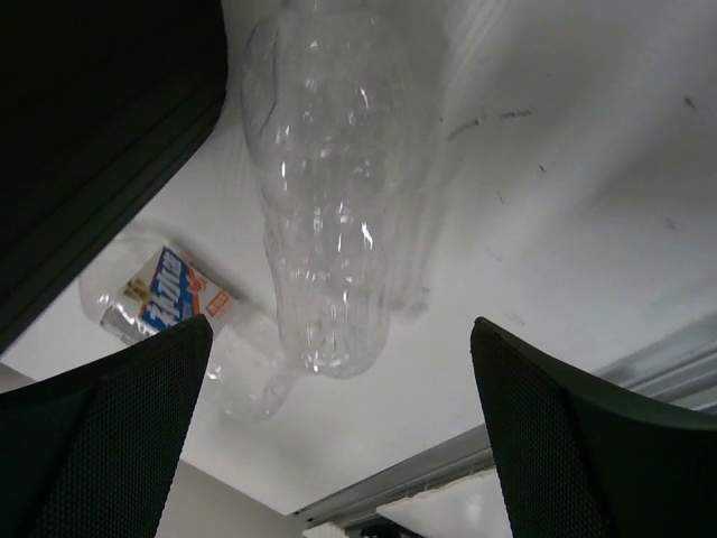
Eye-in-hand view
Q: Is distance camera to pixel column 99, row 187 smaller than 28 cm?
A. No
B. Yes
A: B
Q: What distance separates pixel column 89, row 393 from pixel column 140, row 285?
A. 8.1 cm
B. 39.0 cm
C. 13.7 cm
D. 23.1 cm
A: D
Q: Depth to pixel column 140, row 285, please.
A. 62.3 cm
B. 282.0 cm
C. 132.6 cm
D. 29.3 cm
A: D
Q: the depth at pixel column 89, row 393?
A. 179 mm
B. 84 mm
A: B
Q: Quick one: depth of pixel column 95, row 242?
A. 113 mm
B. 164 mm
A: B
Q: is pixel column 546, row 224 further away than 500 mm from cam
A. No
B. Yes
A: A
